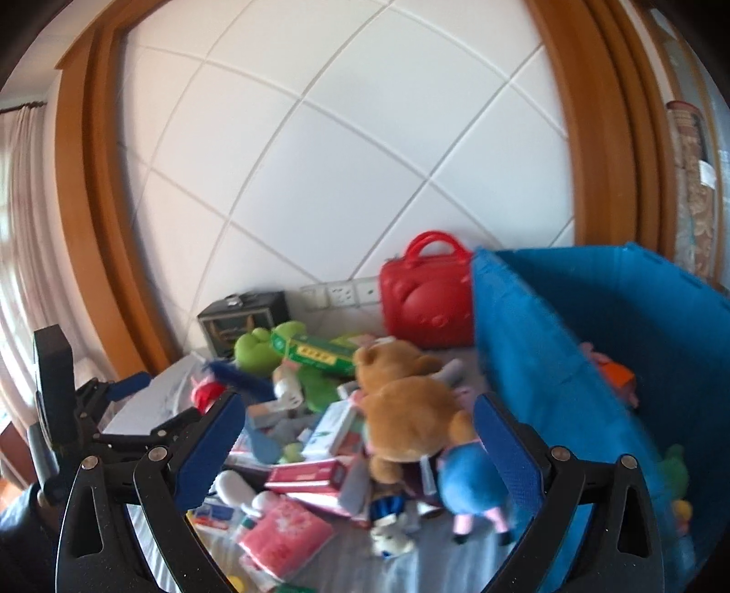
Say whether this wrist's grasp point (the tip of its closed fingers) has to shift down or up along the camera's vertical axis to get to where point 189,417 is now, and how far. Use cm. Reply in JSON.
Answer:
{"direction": "down", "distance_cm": 5.4}

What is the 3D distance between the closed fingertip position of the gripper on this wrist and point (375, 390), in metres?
0.24

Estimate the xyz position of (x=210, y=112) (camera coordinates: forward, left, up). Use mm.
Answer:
(614, 461, 610)

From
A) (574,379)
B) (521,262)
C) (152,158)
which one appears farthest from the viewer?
(152,158)

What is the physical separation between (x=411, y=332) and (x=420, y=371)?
12.83 inches

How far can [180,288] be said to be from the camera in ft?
2.90

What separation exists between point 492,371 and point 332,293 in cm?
54.6

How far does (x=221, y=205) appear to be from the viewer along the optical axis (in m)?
0.75

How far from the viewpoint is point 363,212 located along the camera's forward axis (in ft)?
2.39

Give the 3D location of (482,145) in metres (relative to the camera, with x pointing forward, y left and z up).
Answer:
(0.610, -0.332, 0.445)

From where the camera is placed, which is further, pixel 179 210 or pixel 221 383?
pixel 179 210

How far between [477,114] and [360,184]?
1.275 feet

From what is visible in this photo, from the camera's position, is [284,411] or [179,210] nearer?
[284,411]

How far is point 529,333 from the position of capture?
0.24 metres

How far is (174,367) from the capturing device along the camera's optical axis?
2.830 feet

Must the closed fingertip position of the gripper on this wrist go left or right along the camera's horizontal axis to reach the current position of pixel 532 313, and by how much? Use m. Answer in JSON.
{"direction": "right", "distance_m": 0.171}

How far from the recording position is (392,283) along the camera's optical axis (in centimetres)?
65.6

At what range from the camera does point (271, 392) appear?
1.869 ft

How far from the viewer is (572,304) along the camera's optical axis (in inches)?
18.42

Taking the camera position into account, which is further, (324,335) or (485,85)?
(324,335)

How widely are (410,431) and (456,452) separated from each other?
0.09 metres

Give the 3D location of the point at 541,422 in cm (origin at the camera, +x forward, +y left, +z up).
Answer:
(19.2, -15.7, -9.6)

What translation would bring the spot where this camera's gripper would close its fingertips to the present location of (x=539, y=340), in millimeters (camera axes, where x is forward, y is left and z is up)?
(89, -162, 10)

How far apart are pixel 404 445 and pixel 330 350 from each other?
30.3 cm

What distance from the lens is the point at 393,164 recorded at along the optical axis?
0.67m

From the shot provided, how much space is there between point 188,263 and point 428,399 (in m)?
0.90

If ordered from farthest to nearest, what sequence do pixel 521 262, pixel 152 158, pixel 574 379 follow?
1. pixel 152 158
2. pixel 521 262
3. pixel 574 379
